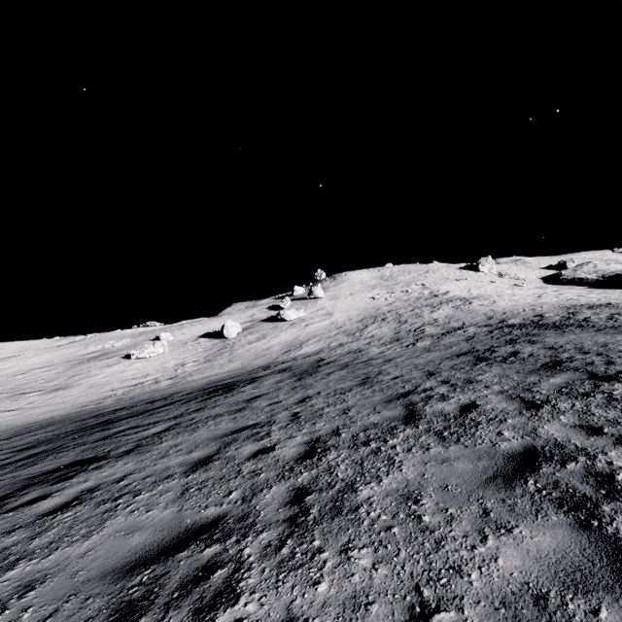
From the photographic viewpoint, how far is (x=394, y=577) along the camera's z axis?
250cm

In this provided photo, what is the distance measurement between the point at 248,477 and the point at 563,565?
3.88 meters

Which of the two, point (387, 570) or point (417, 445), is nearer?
point (387, 570)

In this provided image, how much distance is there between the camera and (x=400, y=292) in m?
49.4

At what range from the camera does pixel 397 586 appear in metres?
2.41

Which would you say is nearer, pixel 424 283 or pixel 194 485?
pixel 194 485

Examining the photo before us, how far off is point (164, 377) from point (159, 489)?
24345 mm

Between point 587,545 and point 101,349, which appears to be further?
point 101,349

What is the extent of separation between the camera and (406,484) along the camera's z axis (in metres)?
3.82

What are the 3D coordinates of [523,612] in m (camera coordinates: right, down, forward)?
(1.39, 1.98, 2.04)

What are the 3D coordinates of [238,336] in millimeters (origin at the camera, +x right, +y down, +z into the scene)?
(-8614, 3064, 37000)

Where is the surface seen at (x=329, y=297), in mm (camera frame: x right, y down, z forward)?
(3083, -2134, 50594)

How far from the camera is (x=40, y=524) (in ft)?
15.1

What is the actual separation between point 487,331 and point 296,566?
1717cm

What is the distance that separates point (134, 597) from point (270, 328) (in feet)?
116

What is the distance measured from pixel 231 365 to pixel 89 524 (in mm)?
22293

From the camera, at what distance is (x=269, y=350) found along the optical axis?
95.7ft

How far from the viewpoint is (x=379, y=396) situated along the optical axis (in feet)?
27.3

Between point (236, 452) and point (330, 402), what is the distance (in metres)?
3.24

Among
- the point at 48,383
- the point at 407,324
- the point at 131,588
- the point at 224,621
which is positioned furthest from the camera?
the point at 48,383

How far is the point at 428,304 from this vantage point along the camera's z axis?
114ft

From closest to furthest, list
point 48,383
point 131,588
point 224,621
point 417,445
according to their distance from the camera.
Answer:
point 224,621 → point 131,588 → point 417,445 → point 48,383

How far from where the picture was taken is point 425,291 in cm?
4706
